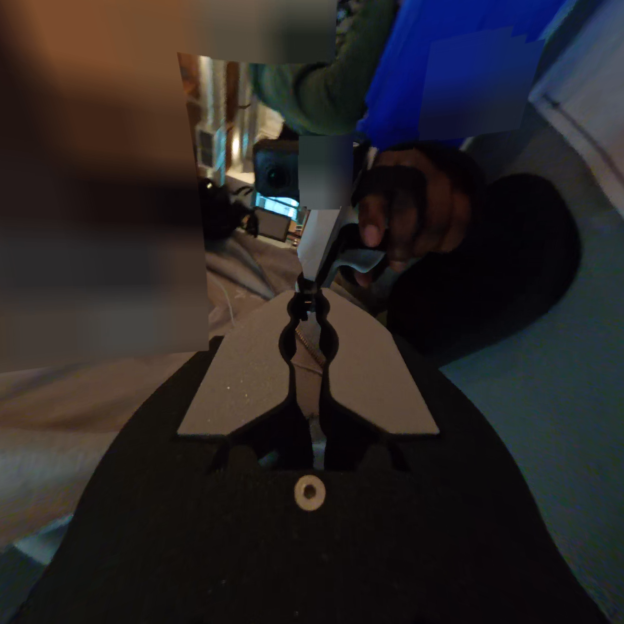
(1) How far back from pixel (189, 377) is pixel (377, 17) along the optical axis? Round it.
Solution: about 0.48 m
(2) Give me the direct distance from pixel (315, 95) to pixel (569, 538). Round it.
Solution: about 0.78 m
(3) I'd like to know the distance between pixel (377, 17) and pixel (598, 397). Round it.
Solution: about 0.79 m
(4) Pixel (412, 401) and pixel (592, 552): distance? Round it.
Solution: about 0.12 m
(5) Which is closer: pixel (569, 538), pixel (412, 401)?
Solution: pixel (412, 401)
(6) How far does the camera sit from pixel (315, 95)? Round it.
Solution: about 0.60 m
(7) Tell me how far into the scene pixel (592, 552) sits, measured from the camera. Round it.
Solution: about 0.11 m
(8) what depth is pixel (598, 397) at
Round it.
Solution: about 0.12 m
